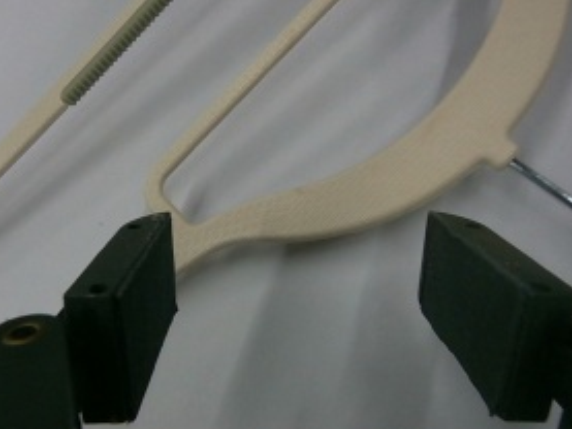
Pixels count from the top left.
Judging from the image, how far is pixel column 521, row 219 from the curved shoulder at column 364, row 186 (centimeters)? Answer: About 4.3 cm
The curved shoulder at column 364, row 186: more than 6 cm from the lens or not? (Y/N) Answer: Y
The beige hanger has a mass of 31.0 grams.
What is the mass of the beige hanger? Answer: The beige hanger has a mass of 31.0 grams.
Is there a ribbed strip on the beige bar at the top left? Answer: Yes, a grey-green one
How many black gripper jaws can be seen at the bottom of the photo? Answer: Two
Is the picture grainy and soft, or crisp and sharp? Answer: Grainy and soft
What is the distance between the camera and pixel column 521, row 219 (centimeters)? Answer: About 12.3 cm
